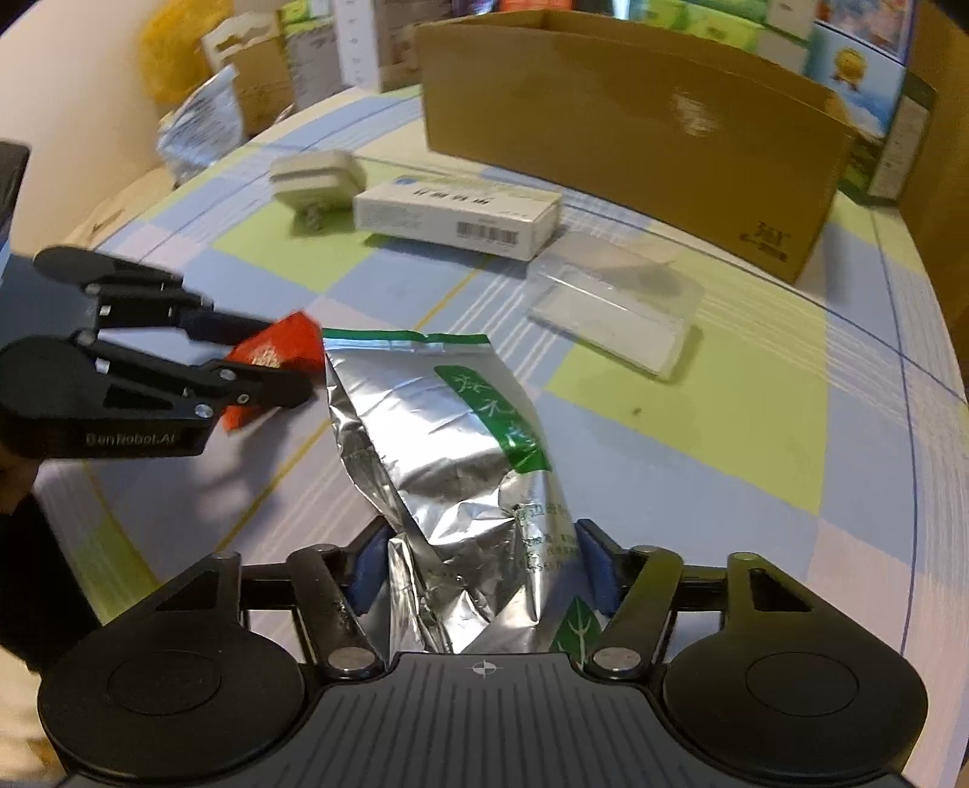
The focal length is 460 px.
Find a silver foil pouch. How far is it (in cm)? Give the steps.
Position in the image: (439, 439)
Edge pixels: (382, 513), (551, 470)
Apparent size = √((551 − 382)² + (513 − 470)²) = 174 px
Real size ≈ 5.0 cm
Depth = focal length × real size / apparent size = 460 × 5.0 / 174 = 13.2 cm
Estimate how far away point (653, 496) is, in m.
0.180
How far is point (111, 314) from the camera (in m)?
0.148
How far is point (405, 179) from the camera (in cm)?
27.9
